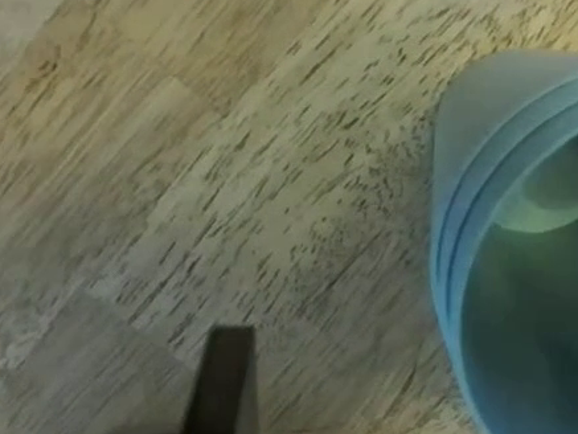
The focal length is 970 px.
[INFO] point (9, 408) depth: 36.8 centimetres
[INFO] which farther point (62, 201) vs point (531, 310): point (62, 201)
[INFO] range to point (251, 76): 32.7 centimetres
